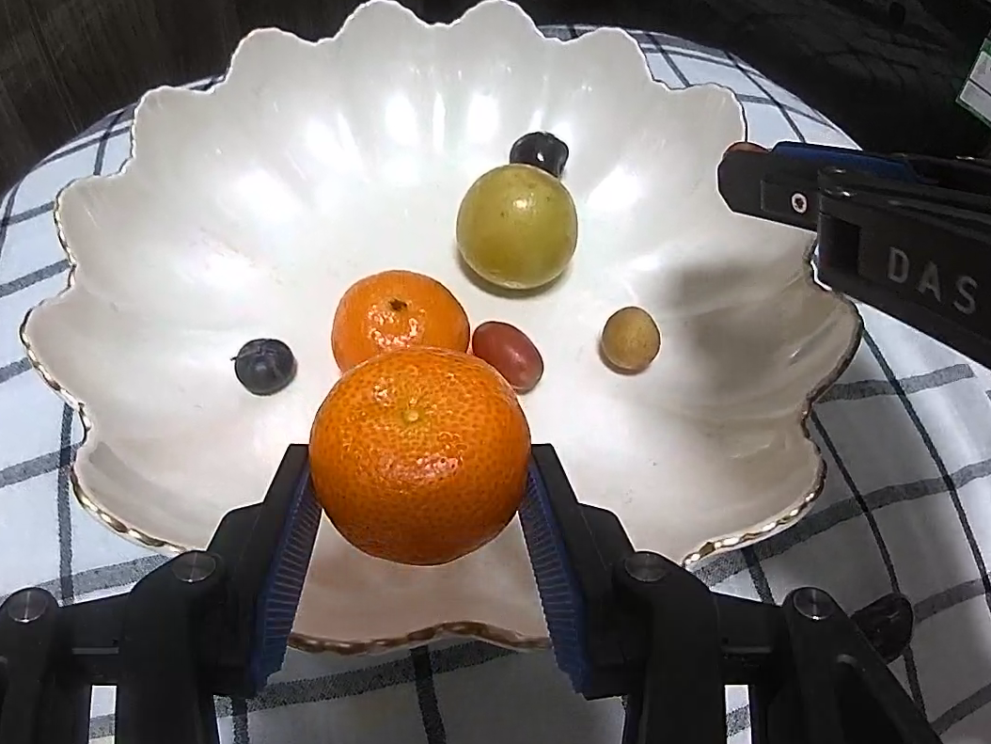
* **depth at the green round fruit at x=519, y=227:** 8.1 inches
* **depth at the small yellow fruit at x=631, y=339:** 7.8 inches
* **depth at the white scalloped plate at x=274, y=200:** 10.1 inches
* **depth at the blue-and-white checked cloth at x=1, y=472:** 7.3 inches
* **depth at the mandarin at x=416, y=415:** 4.0 inches
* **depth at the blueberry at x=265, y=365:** 7.9 inches
